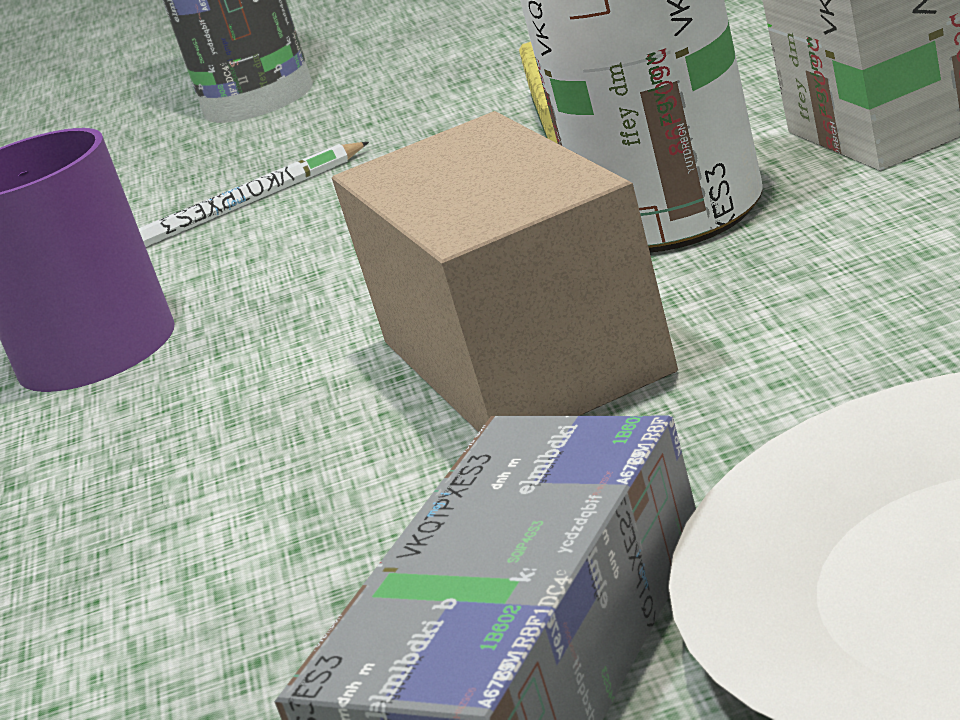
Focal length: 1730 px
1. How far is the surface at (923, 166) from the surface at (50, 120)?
roughly 23.7 inches
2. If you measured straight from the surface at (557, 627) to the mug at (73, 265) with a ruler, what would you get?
roughly 13.3 inches
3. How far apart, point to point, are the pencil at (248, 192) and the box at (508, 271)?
roughly 12.7 inches
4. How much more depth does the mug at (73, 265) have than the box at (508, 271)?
roughly 5.4 inches
